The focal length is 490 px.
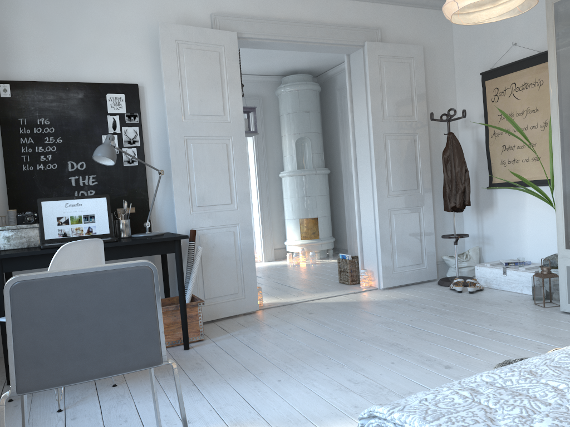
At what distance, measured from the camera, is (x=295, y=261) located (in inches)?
272

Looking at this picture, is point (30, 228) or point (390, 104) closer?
point (30, 228)

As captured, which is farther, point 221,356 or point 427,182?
point 427,182

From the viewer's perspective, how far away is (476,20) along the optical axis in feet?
6.54

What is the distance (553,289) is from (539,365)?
3063mm

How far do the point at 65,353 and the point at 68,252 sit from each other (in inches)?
41.2

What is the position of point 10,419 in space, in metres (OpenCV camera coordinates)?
(-1.31, 0.94, 2.36)

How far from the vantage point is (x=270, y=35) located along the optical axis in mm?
4242

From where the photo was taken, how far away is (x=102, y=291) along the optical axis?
148 centimetres

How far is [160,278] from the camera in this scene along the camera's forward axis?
391 cm

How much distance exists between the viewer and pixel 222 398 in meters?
2.41

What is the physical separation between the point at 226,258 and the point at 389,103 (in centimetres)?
216

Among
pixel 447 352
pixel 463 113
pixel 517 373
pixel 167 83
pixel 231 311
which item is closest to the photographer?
pixel 517 373

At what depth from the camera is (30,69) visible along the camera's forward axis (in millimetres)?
3516

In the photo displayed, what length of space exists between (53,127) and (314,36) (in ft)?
7.66

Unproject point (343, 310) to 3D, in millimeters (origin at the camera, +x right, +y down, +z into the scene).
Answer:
(475, 719, 4030)

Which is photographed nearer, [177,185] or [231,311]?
[177,185]

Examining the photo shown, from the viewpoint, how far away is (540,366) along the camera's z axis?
3.10ft

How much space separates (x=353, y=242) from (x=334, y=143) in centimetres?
159

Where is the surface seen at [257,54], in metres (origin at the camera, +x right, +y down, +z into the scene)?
(-0.35, -2.16, 6.32)

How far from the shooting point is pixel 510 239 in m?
4.71

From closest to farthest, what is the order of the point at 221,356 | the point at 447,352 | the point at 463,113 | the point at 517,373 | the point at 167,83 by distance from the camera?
1. the point at 517,373
2. the point at 447,352
3. the point at 221,356
4. the point at 167,83
5. the point at 463,113

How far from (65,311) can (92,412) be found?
1.15 metres
